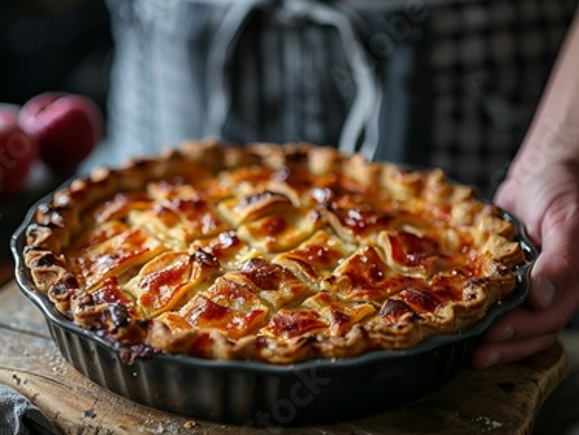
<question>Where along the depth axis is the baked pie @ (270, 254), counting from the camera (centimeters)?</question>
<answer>77.2 cm</answer>
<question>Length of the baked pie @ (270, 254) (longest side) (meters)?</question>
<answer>0.275 m</answer>
